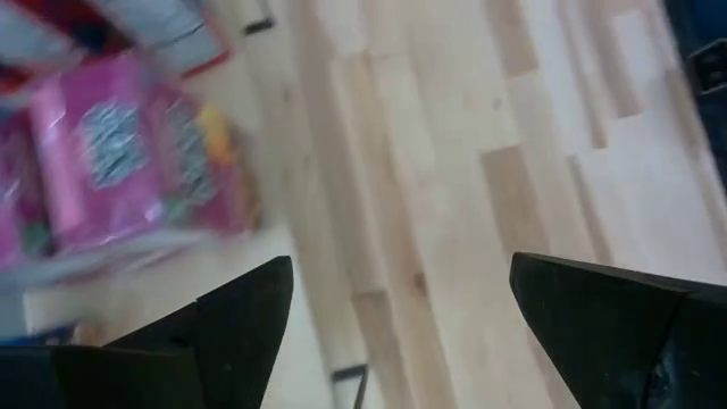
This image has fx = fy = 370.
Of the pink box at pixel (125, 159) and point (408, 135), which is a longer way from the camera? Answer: point (408, 135)
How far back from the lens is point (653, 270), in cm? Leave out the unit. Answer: 37.7
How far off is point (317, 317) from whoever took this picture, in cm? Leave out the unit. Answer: 39.6
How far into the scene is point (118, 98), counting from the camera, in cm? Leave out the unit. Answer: 14.2
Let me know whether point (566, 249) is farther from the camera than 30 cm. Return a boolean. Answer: true
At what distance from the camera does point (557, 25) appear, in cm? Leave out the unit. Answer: 40.4
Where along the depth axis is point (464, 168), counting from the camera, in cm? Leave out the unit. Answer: 39.9
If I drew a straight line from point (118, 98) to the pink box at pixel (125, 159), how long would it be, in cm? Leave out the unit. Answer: 2.5
